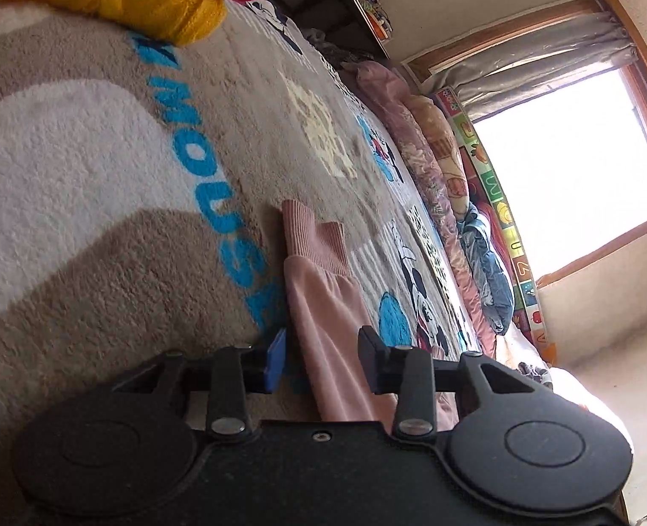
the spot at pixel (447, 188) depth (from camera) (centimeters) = 131.5
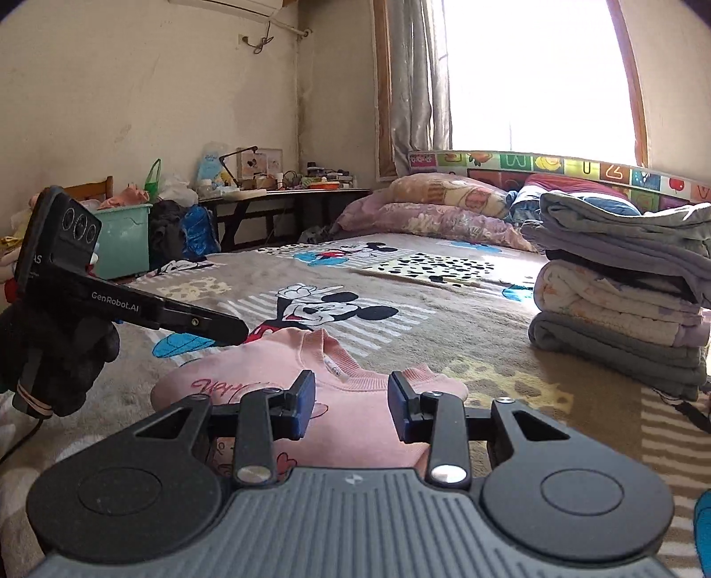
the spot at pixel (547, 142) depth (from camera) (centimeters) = 130.5
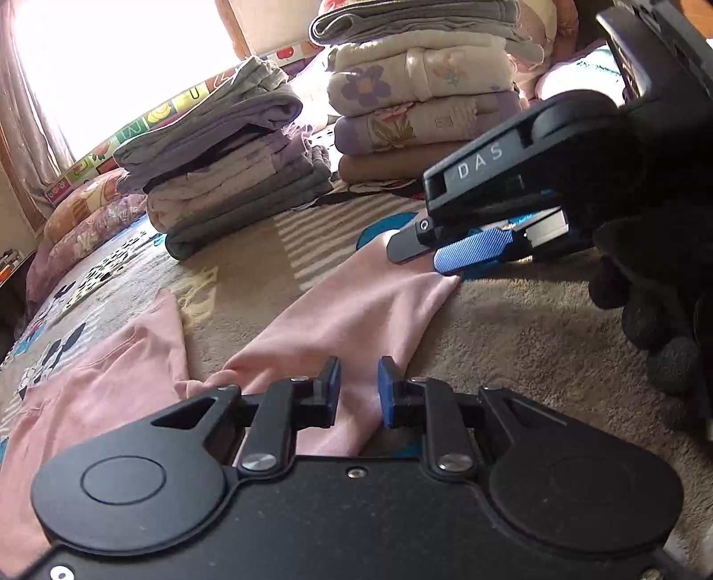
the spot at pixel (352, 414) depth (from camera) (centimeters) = 13.8
